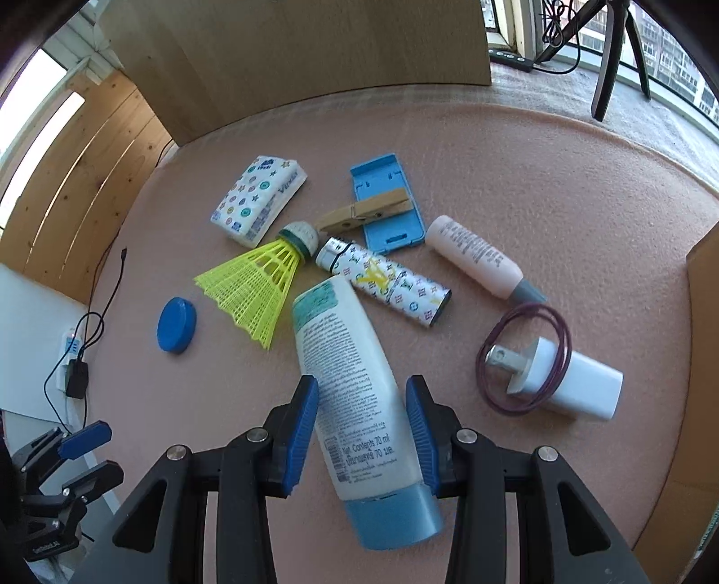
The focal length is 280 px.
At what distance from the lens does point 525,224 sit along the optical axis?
0.14 metres

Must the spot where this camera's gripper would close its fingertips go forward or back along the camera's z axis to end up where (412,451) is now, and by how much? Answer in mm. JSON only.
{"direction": "back", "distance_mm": 24}

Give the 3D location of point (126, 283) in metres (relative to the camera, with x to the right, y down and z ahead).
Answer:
(-0.342, -0.042, 0.295)

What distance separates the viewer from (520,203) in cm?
14.3

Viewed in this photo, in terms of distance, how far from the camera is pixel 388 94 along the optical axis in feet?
0.72

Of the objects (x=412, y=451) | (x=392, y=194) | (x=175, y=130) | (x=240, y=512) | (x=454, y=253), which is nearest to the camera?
(x=240, y=512)

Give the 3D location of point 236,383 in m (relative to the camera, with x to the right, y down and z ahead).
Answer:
(-0.086, 0.049, 0.173)

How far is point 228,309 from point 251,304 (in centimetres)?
1.4

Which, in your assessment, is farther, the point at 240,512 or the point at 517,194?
the point at 517,194

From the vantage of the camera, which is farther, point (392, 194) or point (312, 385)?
point (392, 194)

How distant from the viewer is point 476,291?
138 millimetres

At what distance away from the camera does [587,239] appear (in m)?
0.12

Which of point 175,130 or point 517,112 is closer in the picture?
point 517,112

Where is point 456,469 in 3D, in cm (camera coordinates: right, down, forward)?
(2.7, 4.5, 6.7)

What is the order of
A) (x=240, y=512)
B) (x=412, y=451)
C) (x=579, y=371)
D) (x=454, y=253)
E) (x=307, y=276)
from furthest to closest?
1. (x=307, y=276)
2. (x=454, y=253)
3. (x=412, y=451)
4. (x=579, y=371)
5. (x=240, y=512)

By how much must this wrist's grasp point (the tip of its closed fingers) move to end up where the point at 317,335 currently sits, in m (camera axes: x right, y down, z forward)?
(-0.022, -0.025, 0.002)

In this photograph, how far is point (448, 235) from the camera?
0.13 metres

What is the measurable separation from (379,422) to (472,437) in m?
0.04

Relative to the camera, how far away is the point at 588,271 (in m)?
0.12

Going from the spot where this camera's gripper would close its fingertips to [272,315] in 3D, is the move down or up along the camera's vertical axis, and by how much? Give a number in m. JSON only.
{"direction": "up", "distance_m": 0.035}

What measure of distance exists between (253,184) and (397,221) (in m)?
0.12

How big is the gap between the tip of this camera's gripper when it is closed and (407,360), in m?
0.03

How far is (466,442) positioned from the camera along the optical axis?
0.07 meters

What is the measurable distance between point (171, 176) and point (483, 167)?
47.1 centimetres

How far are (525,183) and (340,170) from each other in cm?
13.9

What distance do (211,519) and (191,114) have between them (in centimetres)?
55.0

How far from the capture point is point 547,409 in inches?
4.08
